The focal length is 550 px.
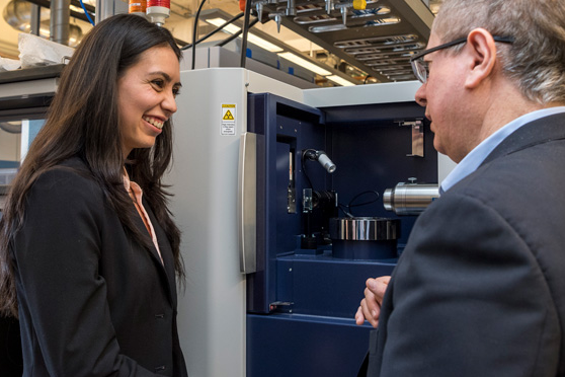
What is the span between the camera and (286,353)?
132cm

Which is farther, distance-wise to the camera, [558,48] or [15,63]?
[15,63]

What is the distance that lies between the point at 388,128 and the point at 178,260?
2.47 feet

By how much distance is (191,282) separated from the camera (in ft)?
4.31

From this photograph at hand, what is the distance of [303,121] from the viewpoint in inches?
61.1

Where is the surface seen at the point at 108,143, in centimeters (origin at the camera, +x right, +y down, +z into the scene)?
(-31, -8, 100)

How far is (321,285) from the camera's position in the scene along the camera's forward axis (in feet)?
4.38

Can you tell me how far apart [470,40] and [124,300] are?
69 centimetres

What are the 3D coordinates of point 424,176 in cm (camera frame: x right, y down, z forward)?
(41, -3, 157)

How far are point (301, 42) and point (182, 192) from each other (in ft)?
14.2

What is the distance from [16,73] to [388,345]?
120 centimetres

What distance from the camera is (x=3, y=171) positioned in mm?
1704

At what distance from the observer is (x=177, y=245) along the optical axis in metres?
1.24

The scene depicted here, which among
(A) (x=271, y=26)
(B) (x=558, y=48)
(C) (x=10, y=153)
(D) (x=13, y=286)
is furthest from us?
(C) (x=10, y=153)

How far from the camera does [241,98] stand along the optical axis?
1307 millimetres

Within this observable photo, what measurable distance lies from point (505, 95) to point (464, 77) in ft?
0.18

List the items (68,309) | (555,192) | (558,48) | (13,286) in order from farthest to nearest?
(13,286), (68,309), (558,48), (555,192)

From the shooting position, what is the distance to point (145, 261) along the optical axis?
99cm

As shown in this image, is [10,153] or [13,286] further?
[10,153]

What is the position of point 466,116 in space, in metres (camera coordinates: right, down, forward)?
(0.23, -0.09, 0.67)

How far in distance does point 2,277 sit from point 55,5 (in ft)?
8.76

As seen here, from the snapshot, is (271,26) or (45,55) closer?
(45,55)

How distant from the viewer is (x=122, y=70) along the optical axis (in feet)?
3.45
